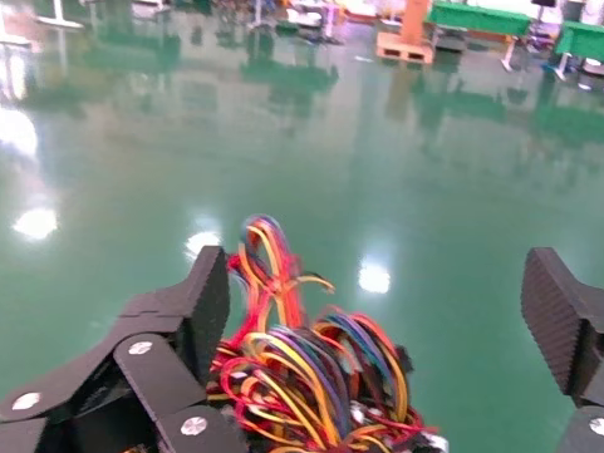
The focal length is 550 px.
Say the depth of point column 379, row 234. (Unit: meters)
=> ~2.51m
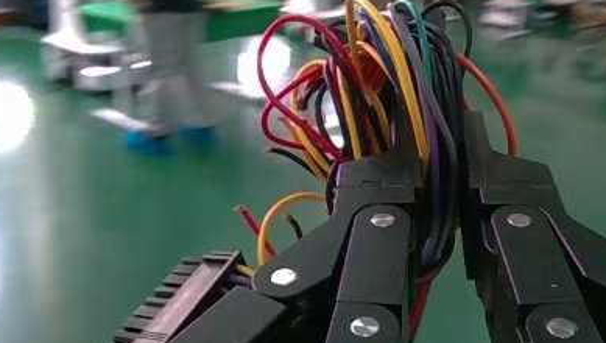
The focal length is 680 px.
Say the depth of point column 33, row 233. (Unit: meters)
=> ~2.78m
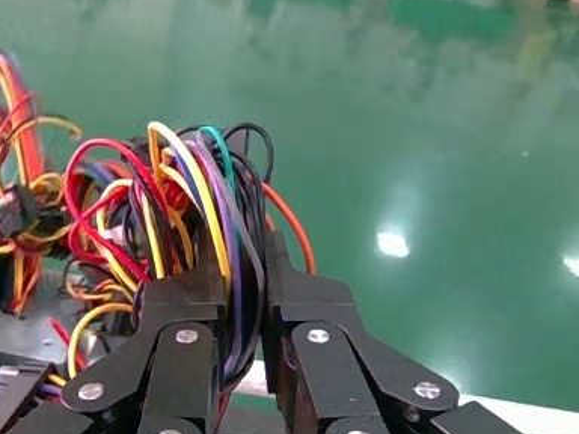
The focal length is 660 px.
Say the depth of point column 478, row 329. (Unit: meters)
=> ~2.10m
